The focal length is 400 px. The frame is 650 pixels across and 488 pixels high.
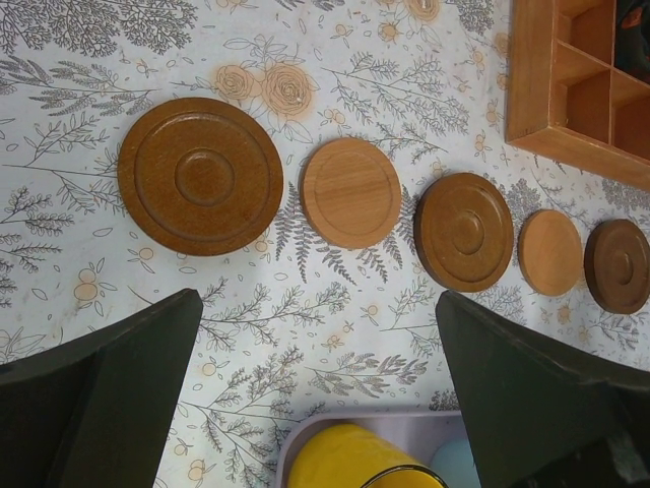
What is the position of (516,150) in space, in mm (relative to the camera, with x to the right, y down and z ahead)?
(194, -101, 403)

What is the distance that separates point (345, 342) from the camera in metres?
0.31

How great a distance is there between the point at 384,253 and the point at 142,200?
0.617 feet

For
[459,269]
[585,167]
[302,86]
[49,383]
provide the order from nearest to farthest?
[49,383] → [302,86] → [459,269] → [585,167]

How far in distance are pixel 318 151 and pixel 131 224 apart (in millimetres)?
143

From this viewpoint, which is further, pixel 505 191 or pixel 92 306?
pixel 505 191

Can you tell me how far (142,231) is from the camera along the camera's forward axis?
0.831 feet

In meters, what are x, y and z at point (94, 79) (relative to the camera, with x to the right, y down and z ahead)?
(-0.151, -0.110, 0.254)

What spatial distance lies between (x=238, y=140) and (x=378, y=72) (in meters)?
0.15

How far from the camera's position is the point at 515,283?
39.1 centimetres

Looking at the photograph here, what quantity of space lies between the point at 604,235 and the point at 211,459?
0.45m

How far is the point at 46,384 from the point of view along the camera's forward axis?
0.223 feet

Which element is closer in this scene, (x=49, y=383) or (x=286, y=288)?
(x=49, y=383)

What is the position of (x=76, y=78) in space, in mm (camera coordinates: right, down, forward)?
(-161, -109, 250)

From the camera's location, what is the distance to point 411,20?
0.36 m

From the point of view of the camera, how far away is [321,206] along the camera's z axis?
306 mm

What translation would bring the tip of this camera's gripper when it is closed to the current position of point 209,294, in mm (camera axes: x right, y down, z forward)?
(-78, 13, 126)

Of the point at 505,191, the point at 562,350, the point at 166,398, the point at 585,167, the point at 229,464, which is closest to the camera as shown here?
the point at 562,350

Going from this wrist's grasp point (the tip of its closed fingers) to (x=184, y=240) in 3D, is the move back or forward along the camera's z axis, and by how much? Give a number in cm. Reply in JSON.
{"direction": "forward", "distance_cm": 11.2}

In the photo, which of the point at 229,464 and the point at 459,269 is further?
the point at 459,269

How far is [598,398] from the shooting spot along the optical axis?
0.208ft

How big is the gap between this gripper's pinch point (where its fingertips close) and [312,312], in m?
0.16

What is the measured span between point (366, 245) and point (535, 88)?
22.9cm

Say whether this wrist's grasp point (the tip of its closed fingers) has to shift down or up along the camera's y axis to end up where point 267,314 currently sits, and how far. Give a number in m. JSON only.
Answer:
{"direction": "down", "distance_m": 0.029}

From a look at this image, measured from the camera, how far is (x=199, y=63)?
0.923 ft

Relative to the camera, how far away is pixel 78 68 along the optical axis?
251 mm

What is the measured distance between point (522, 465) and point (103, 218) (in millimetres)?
258
